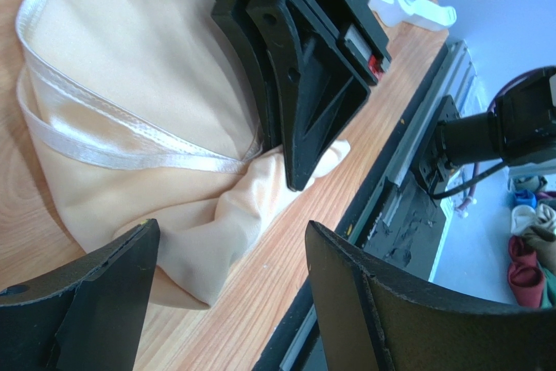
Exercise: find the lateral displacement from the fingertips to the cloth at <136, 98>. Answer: Left by 5.5 centimeters.
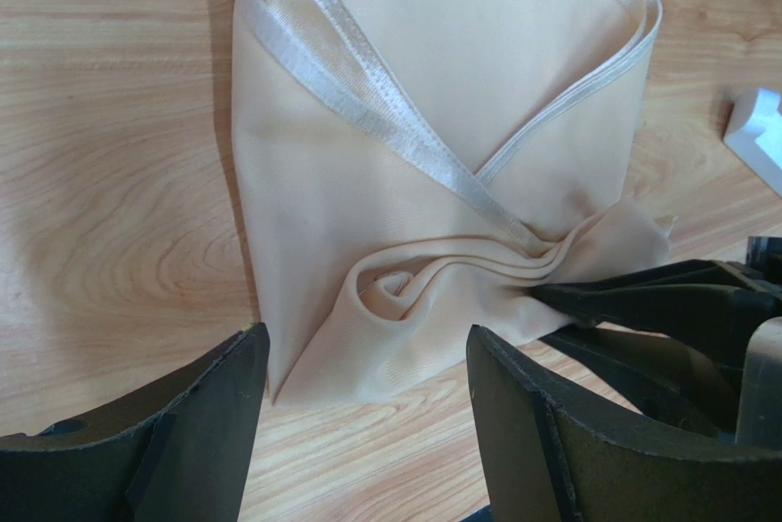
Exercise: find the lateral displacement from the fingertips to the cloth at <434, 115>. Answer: Right by 2.8 centimeters.
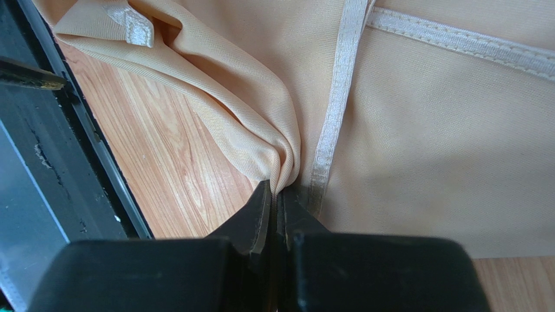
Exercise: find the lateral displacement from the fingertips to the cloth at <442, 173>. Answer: Right by 7.1 centimeters.
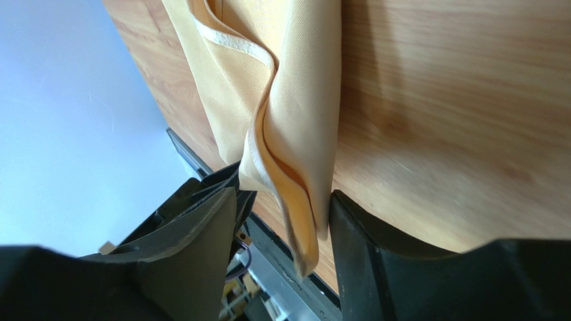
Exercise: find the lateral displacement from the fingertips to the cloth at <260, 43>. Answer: Left by 1.1 centimeters.
